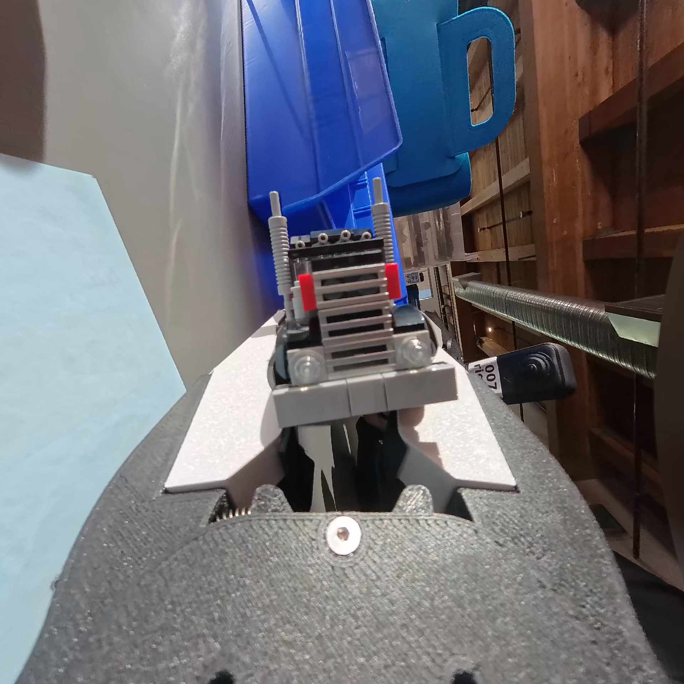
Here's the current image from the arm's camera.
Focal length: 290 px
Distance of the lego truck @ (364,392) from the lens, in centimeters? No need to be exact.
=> 7
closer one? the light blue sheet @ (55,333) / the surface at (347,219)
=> light blue sheet @ (55,333)
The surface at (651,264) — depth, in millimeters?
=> 2740
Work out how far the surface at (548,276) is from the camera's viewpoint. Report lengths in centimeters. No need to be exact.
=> 347
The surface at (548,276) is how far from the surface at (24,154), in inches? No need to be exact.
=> 170
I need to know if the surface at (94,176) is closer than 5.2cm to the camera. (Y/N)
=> N.
